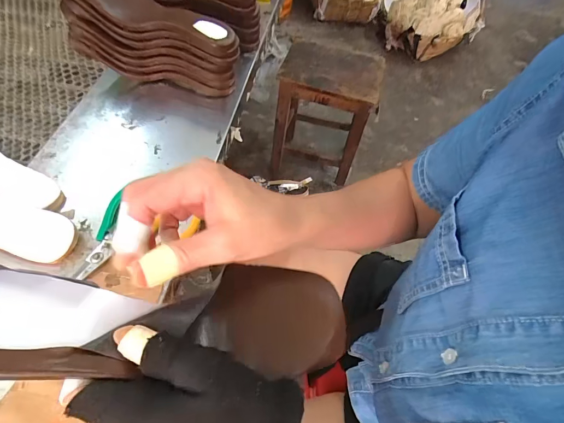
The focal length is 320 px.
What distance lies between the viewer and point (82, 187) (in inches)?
15.89

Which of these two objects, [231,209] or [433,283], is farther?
[433,283]

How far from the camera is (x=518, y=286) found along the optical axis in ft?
0.62

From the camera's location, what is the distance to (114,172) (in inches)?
16.30

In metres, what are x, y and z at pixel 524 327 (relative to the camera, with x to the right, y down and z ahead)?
(0.139, 0.066, 0.182)

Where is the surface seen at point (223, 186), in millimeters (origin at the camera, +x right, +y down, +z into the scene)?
(-36, -15, 197)

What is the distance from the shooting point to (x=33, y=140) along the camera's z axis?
18.51 inches

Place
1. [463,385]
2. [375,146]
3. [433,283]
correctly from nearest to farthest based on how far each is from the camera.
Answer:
[463,385], [433,283], [375,146]

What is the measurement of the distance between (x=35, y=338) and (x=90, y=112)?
414 millimetres

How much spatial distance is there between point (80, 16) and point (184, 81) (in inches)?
6.15

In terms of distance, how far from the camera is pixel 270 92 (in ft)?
5.07

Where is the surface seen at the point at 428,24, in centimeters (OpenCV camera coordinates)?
(74.6, -94.9, 161.9)

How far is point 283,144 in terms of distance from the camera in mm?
1218

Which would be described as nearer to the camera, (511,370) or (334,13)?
(511,370)

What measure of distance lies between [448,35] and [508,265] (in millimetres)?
1890

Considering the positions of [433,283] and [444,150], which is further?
[444,150]

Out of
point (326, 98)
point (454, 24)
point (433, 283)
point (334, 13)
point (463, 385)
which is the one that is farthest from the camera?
point (334, 13)

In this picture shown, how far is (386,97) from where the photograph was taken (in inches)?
65.61

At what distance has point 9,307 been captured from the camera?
16.4cm

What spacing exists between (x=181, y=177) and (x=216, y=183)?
21 mm

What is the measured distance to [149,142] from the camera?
0.45m

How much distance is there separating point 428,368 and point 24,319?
0.25 metres

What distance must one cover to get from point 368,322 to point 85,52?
1.837 feet
